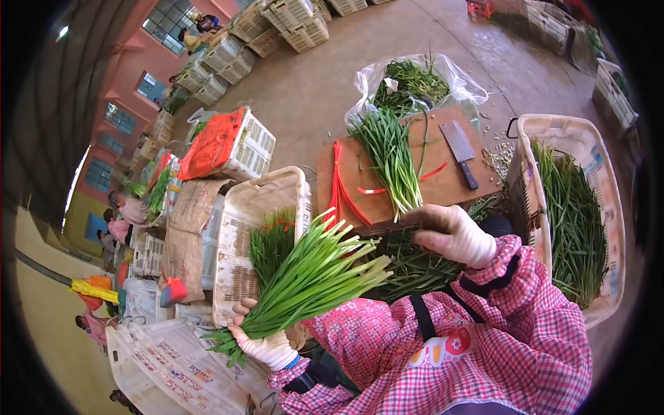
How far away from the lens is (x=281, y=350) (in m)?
0.309

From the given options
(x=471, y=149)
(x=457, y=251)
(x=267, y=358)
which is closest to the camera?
(x=457, y=251)

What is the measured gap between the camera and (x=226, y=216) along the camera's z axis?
995mm

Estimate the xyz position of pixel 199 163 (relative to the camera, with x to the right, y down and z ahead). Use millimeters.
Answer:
(-879, -273, 1283)

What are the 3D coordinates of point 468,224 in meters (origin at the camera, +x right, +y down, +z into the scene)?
(0.187, 0.028, 0.232)

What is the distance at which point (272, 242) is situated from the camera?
1027mm

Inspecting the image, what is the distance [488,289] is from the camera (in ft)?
0.894

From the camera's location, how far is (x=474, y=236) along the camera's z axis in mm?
228

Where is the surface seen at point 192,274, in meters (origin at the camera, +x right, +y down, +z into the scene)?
(-0.782, 0.424, 1.030)

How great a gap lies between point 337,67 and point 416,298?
196.1 cm

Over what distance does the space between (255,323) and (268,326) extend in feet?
0.085

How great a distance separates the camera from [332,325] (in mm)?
451

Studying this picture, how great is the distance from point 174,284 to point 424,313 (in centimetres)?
131.9

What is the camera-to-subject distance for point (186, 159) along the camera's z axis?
157.2cm

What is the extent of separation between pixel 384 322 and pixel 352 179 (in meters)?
0.481

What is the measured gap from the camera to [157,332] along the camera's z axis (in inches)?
26.91

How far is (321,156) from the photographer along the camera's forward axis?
85.6 cm

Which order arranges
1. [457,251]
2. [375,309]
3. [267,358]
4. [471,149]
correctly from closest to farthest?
1. [457,251]
2. [267,358]
3. [375,309]
4. [471,149]

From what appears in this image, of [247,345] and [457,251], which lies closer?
[457,251]

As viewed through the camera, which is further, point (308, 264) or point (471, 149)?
point (471, 149)

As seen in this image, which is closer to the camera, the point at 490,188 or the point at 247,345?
the point at 247,345

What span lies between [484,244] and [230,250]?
102.0 centimetres

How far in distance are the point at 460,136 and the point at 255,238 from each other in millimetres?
1032
